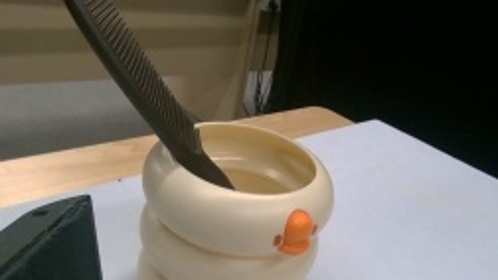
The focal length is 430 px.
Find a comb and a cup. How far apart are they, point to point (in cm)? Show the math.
Comb: pixel (93, 12), depth ≈ 17.2 cm
Cup: pixel (228, 255), depth ≈ 20.9 cm
Offset across the image ≈ 11.5 cm
Depth offset = 20.9 − 17.2 = 3.7 cm
Total distance = √(offset across the image² + depth offset²) = √(11.5² + 3.7²) = 12.1 cm
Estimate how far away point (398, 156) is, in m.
0.519
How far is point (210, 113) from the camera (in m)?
2.047
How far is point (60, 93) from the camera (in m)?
2.119
